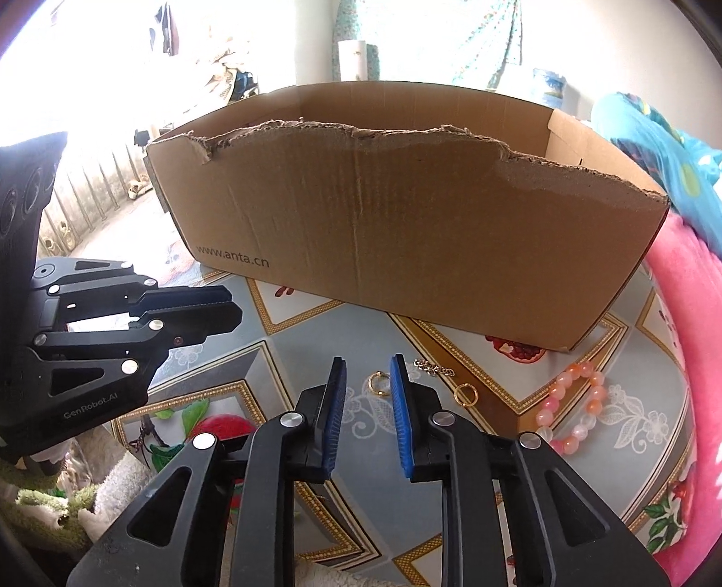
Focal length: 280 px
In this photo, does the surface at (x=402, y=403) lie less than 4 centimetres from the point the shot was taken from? no
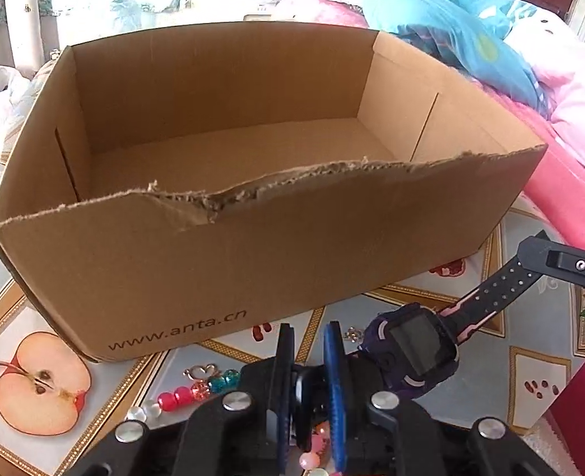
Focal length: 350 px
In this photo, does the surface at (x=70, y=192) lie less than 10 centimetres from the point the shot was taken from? no
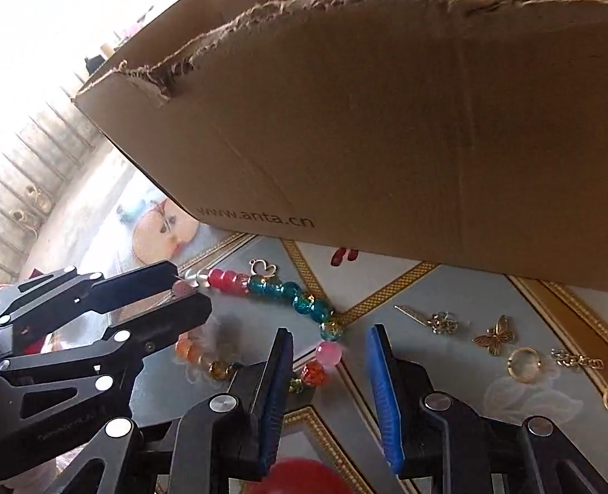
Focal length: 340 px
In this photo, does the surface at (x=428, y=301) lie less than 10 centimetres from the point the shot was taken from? no
